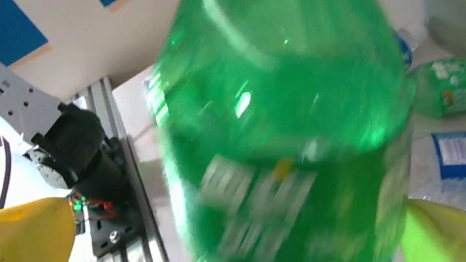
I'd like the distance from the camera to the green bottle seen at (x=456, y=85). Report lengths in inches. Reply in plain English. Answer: In this image, the depth of the green bottle seen at (x=456, y=85) is roughly 14.5 inches.
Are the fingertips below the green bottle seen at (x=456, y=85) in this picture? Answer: Yes.
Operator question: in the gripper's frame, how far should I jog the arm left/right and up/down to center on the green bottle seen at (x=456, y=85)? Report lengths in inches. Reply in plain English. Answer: The alignment correction needed for the green bottle seen at (x=456, y=85) in the gripper frame is 8.8 inches to the right and 3.7 inches down.
